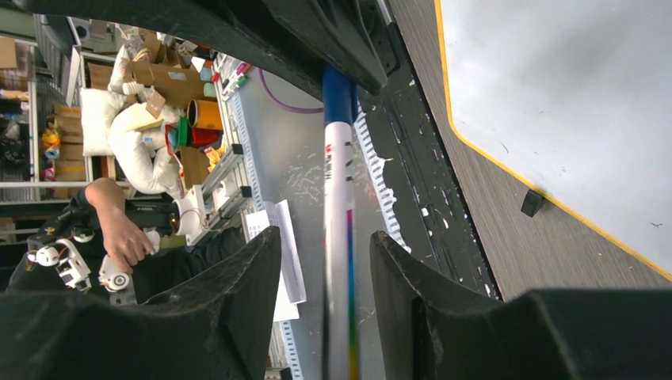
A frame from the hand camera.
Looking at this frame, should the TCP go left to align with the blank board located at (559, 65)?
Nope
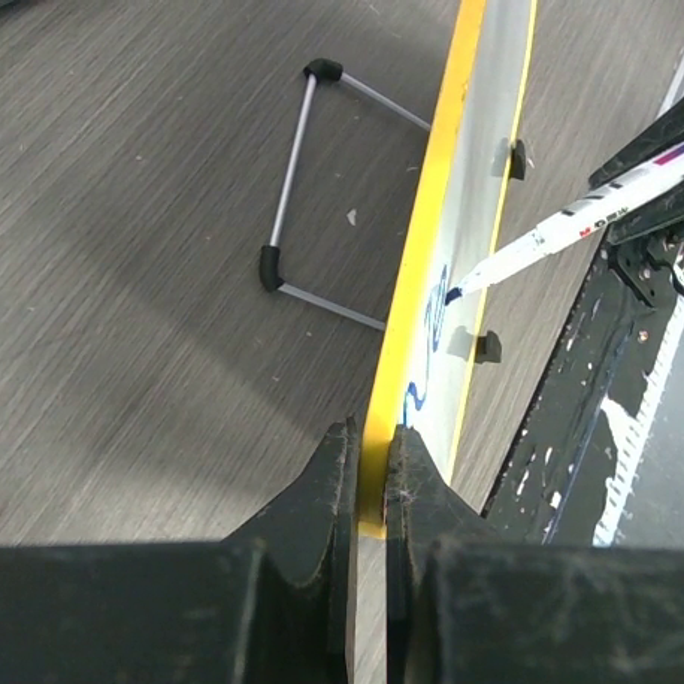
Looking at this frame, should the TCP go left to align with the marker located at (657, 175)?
Nope
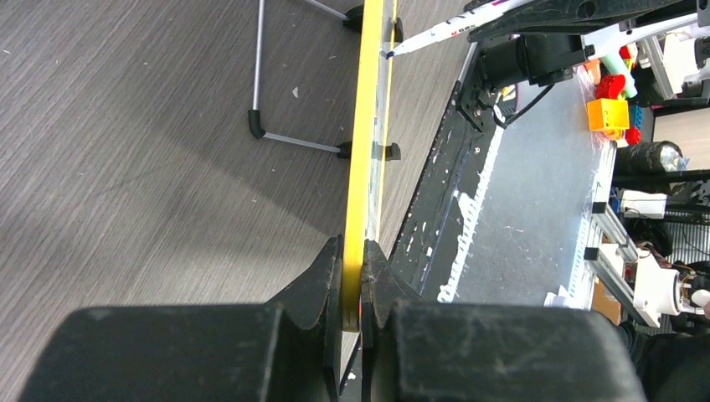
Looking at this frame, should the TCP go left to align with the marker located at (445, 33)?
Nope
